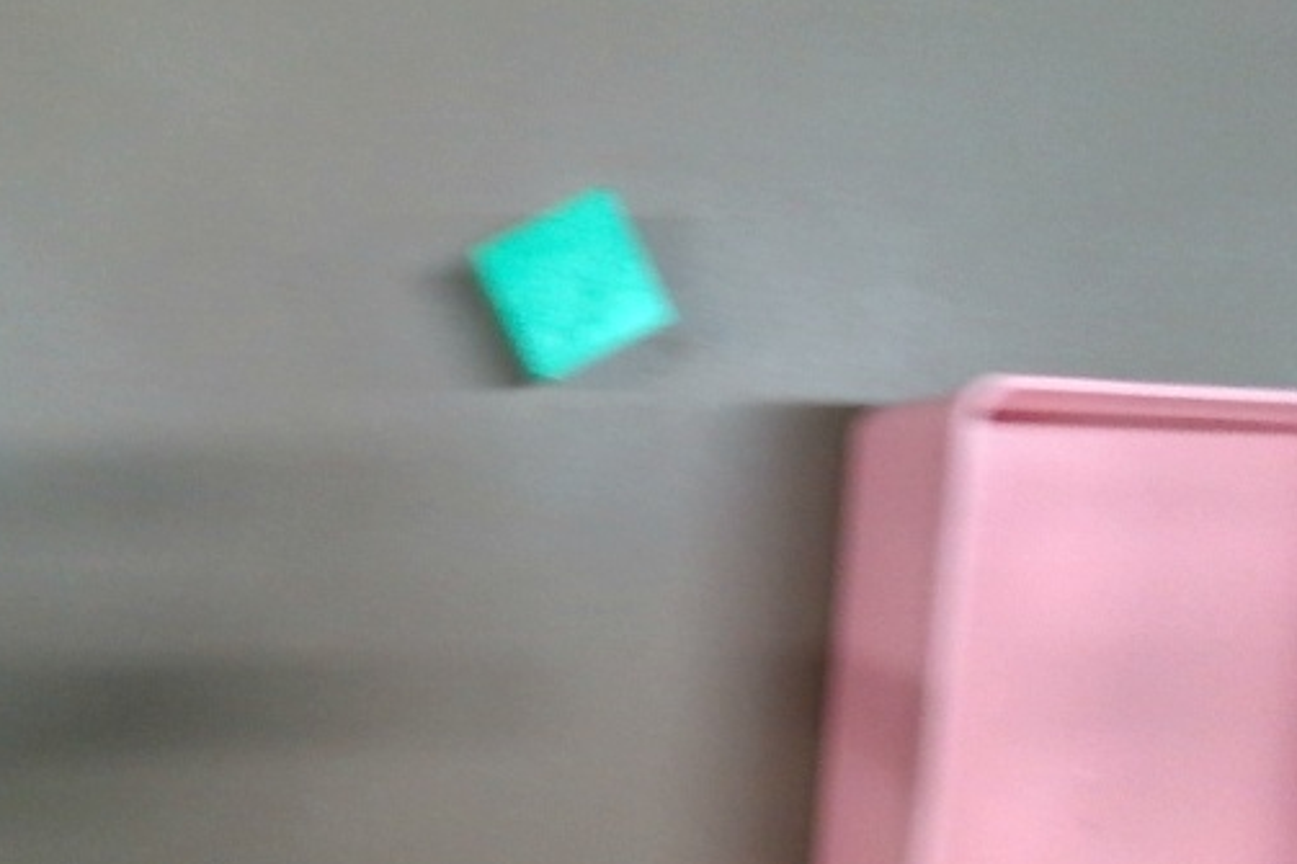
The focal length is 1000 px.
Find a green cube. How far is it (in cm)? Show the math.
Location: (573, 287)
Endpoints: (501, 320), (642, 250)
Size in the image = √((642 − 501)² + (320 − 250)²) = 157 px
True size ≈ 5.2 cm
Depth = focal length × true size / size in the image = 1000 × 5.2 / 157 = 33.1 cm
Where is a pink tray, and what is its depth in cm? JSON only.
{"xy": [1076, 795], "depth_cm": 42.1}
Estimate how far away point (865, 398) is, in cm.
39.1
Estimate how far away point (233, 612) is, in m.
0.386
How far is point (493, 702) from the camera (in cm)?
39.8
